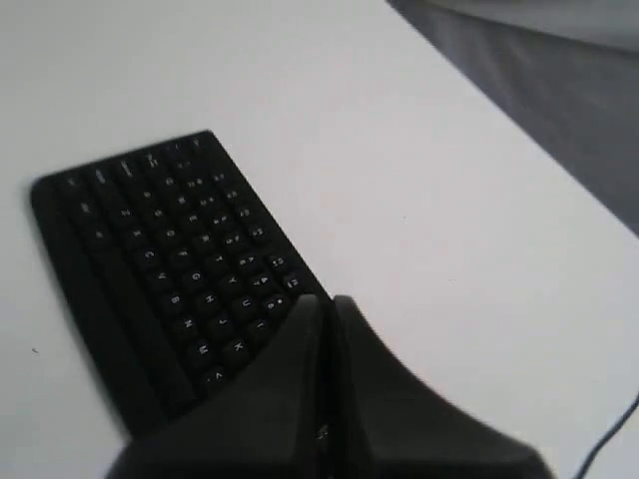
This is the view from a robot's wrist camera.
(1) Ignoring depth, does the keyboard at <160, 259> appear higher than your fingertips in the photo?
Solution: yes
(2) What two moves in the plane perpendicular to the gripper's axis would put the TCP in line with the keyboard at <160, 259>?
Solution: 10.7 cm left / 6.9 cm down
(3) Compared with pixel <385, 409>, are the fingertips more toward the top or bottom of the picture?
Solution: top
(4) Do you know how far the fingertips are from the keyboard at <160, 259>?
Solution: 24.1 cm
